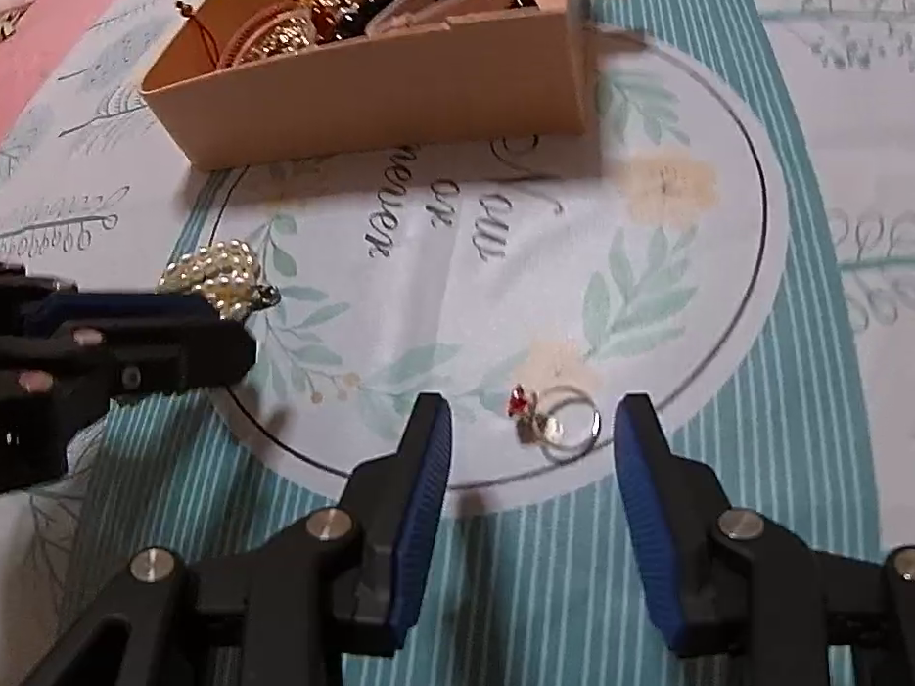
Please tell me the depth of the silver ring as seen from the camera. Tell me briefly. 13.8 cm.
